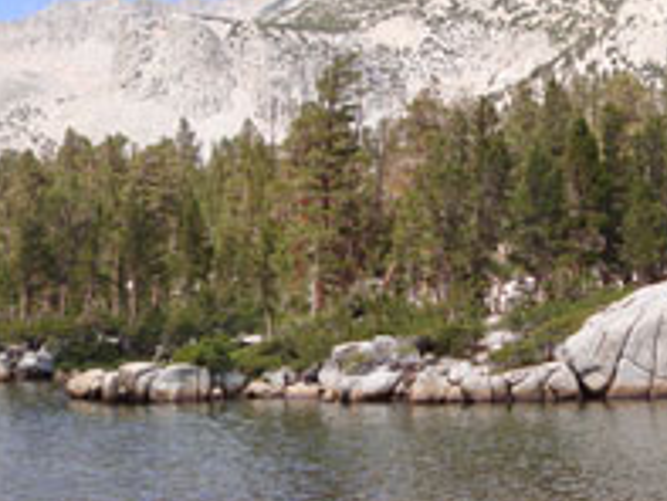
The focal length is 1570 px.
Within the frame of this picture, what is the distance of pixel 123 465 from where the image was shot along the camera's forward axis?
173 feet

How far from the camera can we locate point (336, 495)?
45.5 meters

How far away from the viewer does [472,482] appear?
4932cm

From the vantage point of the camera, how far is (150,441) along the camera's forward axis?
2433 inches

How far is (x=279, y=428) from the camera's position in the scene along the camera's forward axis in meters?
68.1

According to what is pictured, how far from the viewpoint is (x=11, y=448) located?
58.2m

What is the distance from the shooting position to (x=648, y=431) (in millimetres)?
67986
